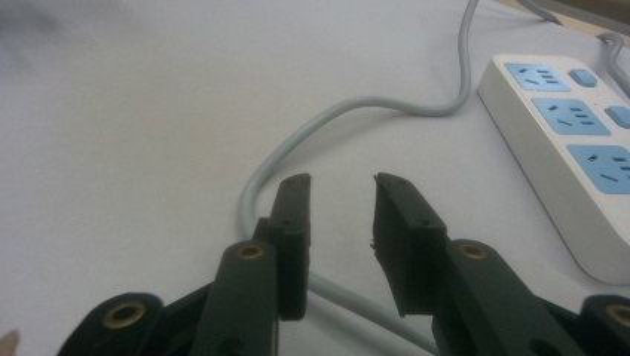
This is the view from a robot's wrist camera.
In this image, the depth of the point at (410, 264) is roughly 7.4 centimeters.
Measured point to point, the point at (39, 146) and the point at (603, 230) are 30.0 centimeters apart.
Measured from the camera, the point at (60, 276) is 14.1 centimeters away.
